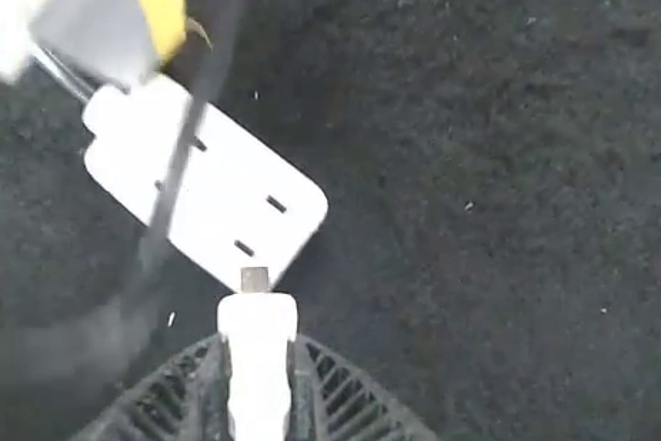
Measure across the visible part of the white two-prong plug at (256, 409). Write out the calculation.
Physical size ≈ 1.2 cm
Opposite edges: (227, 409), (290, 409)
Size in the image = 290 − 227 = 63 px
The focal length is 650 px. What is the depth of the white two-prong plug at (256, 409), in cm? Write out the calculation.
Distance from the camera = focal length × physical size / size in the image = 650 × 1.2 / 63 = 12.4 cm
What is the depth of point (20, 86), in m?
0.159
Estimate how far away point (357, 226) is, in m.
0.158
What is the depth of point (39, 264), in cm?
16.0
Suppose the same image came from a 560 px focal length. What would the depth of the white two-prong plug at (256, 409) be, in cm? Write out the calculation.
Distance from the camera = focal length × physical size / size in the image = 560 × 1.2 / 63 = 10.7 cm
